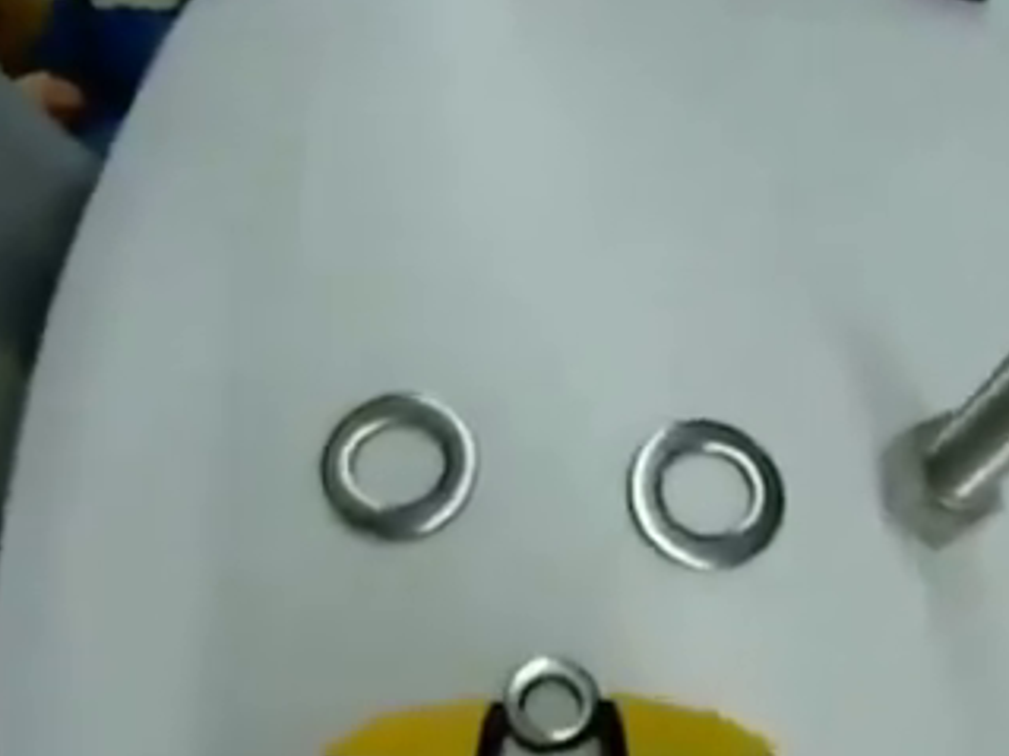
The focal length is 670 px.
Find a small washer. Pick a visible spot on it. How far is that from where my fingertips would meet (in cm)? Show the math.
Where the fingertips would meet: pixel (546, 717), depth ~ 12.5 cm
Small washer: pixel (393, 412), depth ~ 15.6 cm
Forward = object depth - fingertip depth = 15.6 - 12.5 = 3.1 cm
Right of the fingertips ~ -3.5 cm
Down from the fingertips ~ -6.1 cm
Total distance = sqrt(forward**2 + right**2 + down**2) = sqrt(3.1**2 + (-3.5)**2 + (-6.1)**2) = 7.7 cm
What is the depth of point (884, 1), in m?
0.30
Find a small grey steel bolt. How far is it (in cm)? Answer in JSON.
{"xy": [950, 466], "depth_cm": 12.5}
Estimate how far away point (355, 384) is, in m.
0.16
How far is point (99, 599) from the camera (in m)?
0.13
